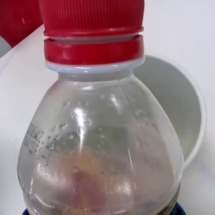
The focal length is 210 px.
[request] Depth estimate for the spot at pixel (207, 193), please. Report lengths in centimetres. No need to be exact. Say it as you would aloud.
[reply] forty centimetres
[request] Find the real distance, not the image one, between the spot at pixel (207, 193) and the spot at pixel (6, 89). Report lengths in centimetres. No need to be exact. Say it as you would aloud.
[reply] sixty-five centimetres
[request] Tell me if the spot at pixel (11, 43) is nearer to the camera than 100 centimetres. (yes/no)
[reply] yes
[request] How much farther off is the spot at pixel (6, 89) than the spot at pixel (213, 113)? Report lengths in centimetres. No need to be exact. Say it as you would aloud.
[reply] twenty-one centimetres
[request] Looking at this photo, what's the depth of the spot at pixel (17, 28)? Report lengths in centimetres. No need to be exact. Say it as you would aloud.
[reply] seventy-five centimetres
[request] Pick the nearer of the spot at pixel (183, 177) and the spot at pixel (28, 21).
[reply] the spot at pixel (183, 177)
